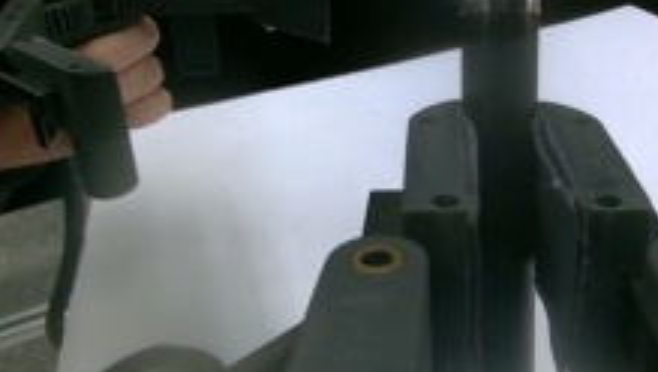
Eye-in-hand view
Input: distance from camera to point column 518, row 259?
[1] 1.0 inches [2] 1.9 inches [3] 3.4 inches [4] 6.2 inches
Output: [3]
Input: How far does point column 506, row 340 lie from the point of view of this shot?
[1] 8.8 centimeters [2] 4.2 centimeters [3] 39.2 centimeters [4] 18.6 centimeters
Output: [1]
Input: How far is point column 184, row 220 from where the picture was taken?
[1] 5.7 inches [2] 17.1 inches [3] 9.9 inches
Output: [2]
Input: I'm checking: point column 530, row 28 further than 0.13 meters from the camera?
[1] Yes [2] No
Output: [2]
